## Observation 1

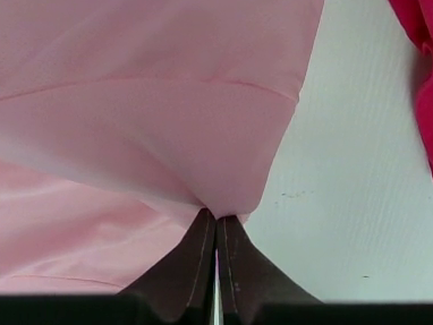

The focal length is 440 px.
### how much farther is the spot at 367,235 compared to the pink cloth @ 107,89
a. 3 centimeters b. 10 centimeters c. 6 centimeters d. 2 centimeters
b

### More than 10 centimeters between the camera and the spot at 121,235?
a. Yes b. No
a

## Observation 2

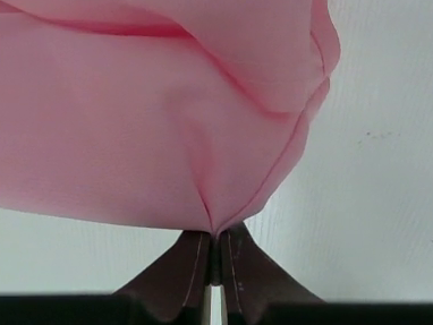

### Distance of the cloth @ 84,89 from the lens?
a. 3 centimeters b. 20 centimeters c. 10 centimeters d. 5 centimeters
b

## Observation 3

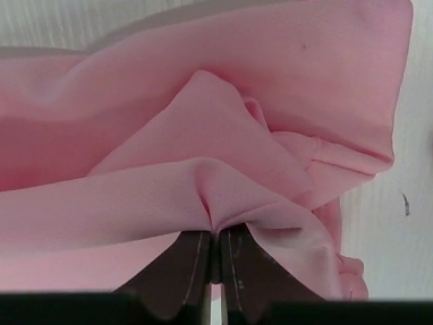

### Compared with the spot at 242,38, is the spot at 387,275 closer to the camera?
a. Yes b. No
b

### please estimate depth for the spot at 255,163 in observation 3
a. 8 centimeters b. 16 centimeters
b

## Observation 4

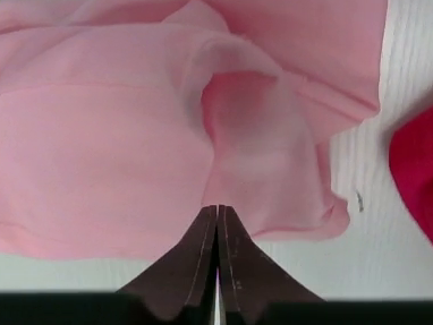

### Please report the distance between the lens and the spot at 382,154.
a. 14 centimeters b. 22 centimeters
b

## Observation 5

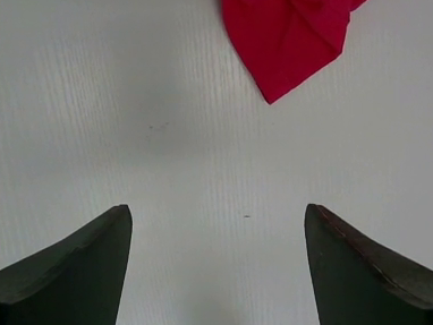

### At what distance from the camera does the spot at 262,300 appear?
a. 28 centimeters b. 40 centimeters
b

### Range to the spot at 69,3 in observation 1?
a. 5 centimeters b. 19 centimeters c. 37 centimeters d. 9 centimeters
b

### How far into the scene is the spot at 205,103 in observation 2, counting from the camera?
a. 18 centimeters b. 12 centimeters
a

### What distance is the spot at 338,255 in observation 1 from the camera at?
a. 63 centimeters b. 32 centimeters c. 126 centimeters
b

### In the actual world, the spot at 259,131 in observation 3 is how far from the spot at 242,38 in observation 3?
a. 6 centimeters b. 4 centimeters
b

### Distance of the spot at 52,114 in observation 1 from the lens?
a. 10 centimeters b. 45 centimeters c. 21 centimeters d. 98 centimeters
c

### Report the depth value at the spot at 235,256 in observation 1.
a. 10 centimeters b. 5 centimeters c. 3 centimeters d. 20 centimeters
a

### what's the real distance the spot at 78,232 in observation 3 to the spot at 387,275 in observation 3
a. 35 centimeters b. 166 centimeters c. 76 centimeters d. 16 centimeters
d

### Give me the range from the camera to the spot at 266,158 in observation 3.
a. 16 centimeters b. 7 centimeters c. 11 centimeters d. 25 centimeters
a

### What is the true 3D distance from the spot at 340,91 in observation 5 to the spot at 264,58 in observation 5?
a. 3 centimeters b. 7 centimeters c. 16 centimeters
b

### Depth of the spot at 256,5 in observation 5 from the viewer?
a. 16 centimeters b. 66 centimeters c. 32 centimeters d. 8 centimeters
c

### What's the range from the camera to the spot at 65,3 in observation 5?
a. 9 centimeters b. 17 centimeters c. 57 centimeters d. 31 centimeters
d

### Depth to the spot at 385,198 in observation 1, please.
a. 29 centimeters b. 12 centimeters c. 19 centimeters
a

